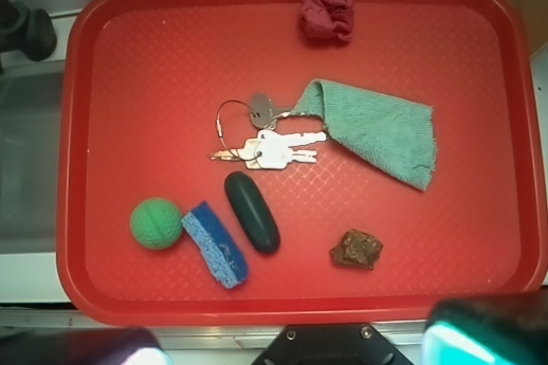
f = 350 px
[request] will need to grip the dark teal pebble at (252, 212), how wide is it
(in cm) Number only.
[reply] 2.5
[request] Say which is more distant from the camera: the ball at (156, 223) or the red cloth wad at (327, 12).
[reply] red cloth wad
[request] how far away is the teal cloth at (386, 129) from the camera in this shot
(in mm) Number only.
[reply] 292
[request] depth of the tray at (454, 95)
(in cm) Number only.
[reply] 30.5
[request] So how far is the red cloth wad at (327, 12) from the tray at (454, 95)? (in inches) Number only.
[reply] 5.2
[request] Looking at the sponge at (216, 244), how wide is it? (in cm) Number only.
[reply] 2.5
